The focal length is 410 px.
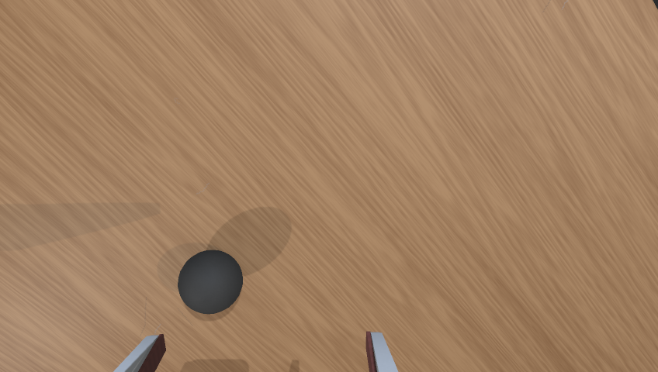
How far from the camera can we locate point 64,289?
0.306 m

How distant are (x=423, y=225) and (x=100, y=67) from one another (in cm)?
23.7

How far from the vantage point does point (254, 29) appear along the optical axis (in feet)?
0.825

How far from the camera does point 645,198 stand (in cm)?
29.2

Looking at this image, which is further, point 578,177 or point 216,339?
point 216,339

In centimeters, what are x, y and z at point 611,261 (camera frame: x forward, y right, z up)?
(30.7, 21.2, -5.7)

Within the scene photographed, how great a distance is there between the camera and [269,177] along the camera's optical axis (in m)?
0.281

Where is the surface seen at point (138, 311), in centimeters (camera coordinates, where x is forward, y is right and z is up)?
(31.3, -14.5, -9.6)

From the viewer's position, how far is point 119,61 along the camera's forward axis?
256 millimetres

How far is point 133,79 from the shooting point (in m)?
0.259

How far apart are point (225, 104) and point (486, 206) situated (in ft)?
0.631

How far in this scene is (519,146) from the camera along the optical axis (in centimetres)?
27.8

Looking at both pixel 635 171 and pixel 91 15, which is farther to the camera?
pixel 635 171

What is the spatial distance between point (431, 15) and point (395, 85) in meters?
0.047

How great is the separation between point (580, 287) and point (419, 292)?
12.4cm

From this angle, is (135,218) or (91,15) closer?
(91,15)

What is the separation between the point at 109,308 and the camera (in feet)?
1.022
